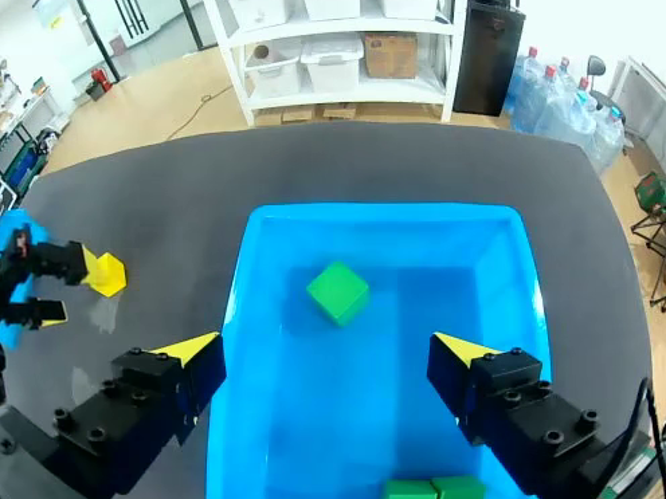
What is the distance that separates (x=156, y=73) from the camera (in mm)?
2307

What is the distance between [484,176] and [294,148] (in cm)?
20.5

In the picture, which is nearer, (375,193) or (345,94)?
(375,193)

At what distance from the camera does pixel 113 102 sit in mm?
2200

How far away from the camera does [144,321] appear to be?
220 mm

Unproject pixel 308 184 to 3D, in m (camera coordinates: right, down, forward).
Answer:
(-0.024, -0.063, 0.270)

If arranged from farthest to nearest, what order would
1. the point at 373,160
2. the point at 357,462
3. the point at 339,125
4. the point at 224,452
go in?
the point at 339,125 > the point at 373,160 > the point at 357,462 > the point at 224,452

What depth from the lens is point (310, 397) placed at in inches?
6.88

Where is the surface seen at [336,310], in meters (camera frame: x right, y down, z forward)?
(0.002, 0.039, 0.179)

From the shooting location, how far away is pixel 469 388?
3.20 inches

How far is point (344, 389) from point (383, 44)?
1.47 m

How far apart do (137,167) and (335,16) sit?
1106 mm

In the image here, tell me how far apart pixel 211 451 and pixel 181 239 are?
0.685 ft

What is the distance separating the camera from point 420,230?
166mm

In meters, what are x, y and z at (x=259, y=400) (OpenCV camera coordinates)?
(-0.046, 0.096, 0.158)

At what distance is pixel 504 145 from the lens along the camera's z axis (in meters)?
0.27

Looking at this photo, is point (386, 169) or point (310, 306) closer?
point (310, 306)

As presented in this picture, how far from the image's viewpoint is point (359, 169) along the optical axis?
27.2cm

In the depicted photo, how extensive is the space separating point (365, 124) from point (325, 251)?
7.34 inches

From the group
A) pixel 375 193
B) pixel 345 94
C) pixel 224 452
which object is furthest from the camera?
pixel 345 94

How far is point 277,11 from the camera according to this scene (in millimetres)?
918

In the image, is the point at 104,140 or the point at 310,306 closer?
the point at 310,306

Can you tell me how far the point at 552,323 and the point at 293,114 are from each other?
1526 mm
